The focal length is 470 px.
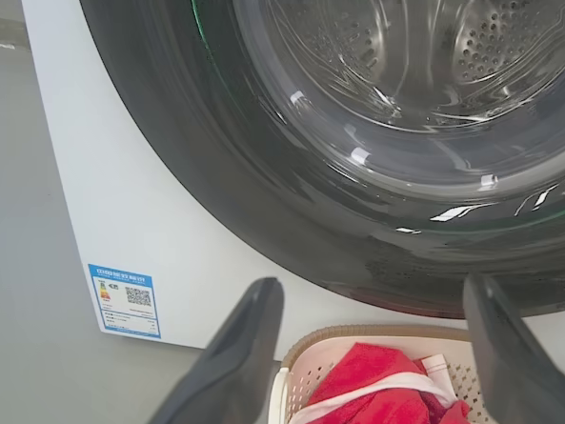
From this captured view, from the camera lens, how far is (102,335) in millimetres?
581

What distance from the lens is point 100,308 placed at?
0.574 m

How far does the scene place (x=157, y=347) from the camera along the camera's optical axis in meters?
0.578

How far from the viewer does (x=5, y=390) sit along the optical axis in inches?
20.42

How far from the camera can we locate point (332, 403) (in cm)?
45.9

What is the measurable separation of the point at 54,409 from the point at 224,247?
0.805 feet

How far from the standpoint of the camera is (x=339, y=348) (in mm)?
483

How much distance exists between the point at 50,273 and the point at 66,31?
0.357 m

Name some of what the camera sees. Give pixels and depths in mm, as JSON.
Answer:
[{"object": "washing machine", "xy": [110, 187], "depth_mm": 471}]

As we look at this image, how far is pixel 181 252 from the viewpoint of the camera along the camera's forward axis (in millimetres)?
498

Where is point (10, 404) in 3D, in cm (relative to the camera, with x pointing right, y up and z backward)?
(-27.6, -19.8, -50.6)

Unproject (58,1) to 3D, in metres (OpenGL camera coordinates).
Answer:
(-0.160, 0.153, -0.376)

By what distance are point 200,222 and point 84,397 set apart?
0.235 m

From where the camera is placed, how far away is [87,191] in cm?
47.9

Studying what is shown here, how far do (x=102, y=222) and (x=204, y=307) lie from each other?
137 mm
